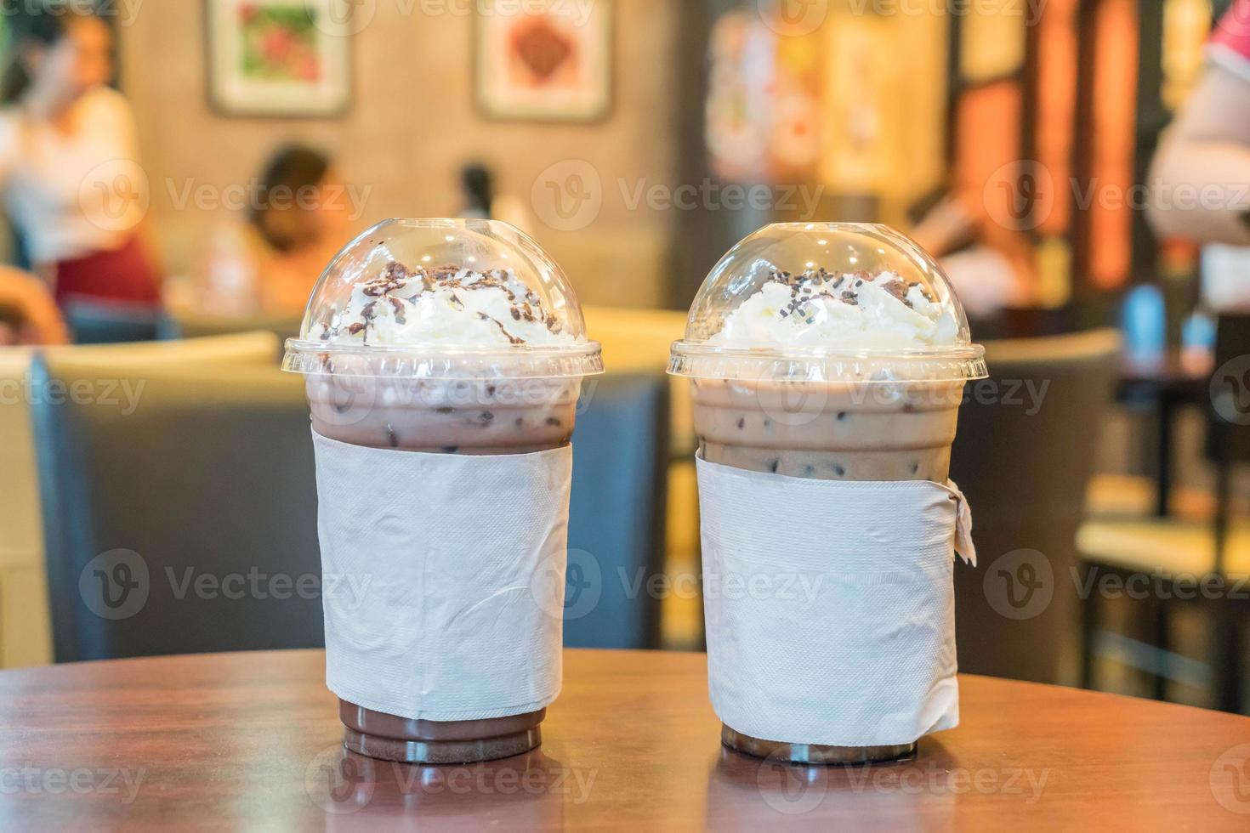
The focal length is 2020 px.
the iced chocolate drink at (446,393) estimated length = 17 centimeters.
width of the second white paper cup sleeve at (443,580) = 8 centimeters.
the iced chocolate drink at (446,393) physical width = 8 centimeters.
lens-to-clear dome lid at (443,308) distance = 63 centimeters.
spatial distance the clear dome lid at (443,308) to the iced chocolate drink at (446,393) = 3 centimeters.
the second clear dome lid at (827,311) depth value = 63 centimeters.
the second white paper cup sleeve at (443,580) z distance from camera = 62 centimeters.
